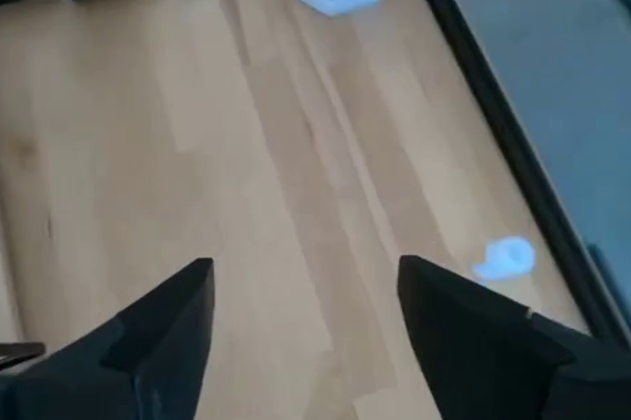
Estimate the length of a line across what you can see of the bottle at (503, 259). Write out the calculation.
True size ≈ 3.6 cm
Edge pixels: (498, 239), (508, 278)
Size in the image = √((508 - 498)² + (278 - 239)²) = 40 px
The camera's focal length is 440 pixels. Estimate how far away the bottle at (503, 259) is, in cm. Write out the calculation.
Distance = focal length × true size / size in the image = 440 × 3.6 / 40 = 39.6 cm
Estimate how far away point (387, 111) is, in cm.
49.3
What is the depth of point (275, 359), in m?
0.414
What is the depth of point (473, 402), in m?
0.076
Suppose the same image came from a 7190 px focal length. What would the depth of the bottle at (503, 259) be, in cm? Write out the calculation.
Distance = focal length × true size / size in the image = 7190 × 3.6 / 40 = 647.1 cm
